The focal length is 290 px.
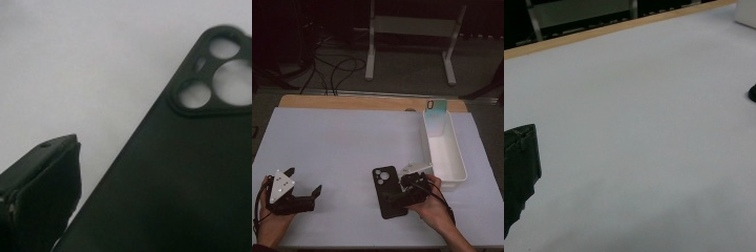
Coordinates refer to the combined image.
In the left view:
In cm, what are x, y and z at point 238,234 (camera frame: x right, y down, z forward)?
(4.9, 4.7, 11.8)

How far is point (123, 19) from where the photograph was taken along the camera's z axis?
20.0 centimetres

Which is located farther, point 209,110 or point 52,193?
point 209,110

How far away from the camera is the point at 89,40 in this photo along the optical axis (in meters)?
0.199

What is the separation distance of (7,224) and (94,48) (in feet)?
0.487

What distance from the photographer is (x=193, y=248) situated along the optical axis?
0.394ft

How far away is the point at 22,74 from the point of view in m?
0.200

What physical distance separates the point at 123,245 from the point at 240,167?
6.5 cm

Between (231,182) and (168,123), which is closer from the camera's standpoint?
(231,182)

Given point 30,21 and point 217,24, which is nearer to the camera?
point 217,24

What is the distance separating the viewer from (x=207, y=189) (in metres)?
0.129

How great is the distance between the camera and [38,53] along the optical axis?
20.5 cm

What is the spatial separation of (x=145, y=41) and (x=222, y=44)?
50 mm

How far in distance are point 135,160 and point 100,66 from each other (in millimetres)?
72

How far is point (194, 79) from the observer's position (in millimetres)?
154

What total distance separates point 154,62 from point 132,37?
0.087ft

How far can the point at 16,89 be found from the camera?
0.196 m

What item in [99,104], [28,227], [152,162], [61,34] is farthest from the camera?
[61,34]

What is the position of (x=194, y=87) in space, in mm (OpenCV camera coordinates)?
(38, -21, 153)

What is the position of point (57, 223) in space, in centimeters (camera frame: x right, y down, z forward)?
(-1.9, 2.7, 8.3)

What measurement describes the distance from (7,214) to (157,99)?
105 millimetres

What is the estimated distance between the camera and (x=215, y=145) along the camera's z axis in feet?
0.447

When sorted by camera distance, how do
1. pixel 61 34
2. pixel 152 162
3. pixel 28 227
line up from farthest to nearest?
pixel 61 34 > pixel 152 162 > pixel 28 227
